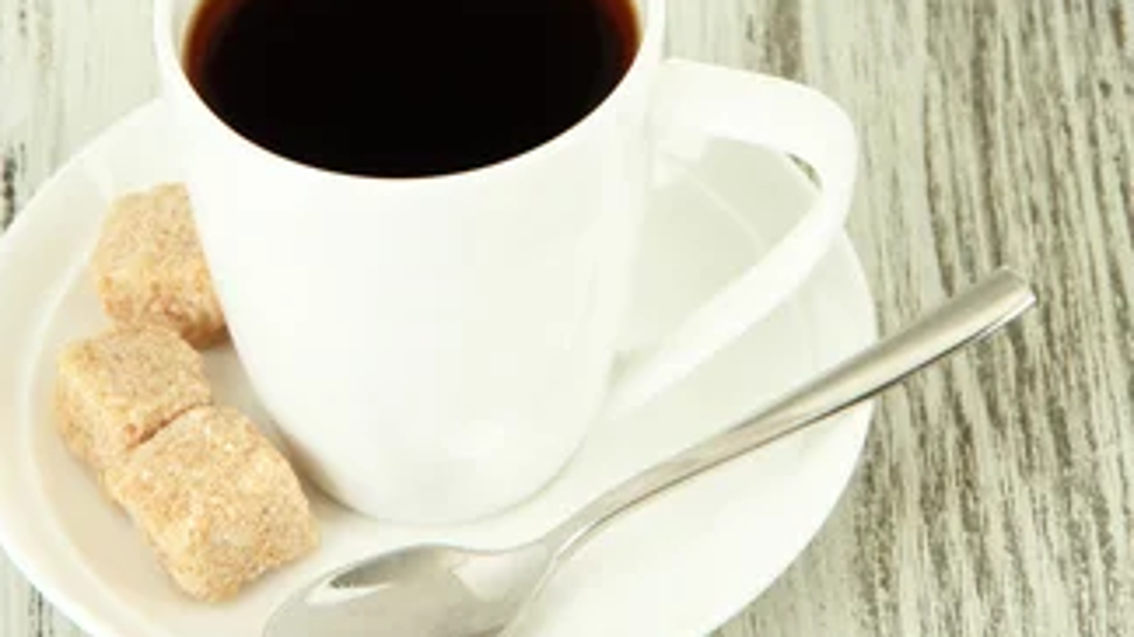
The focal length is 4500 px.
In this image, the depth of the white saucer is roughly 56.8 cm.
Looking through the camera, the surface at (x=715, y=5) is about 68.1 cm away.
Looking through the camera, the white coffee cup is about 55.2 cm away.
The range from the camera to the brown sugar cube at (x=215, y=502) is 56.3 cm.
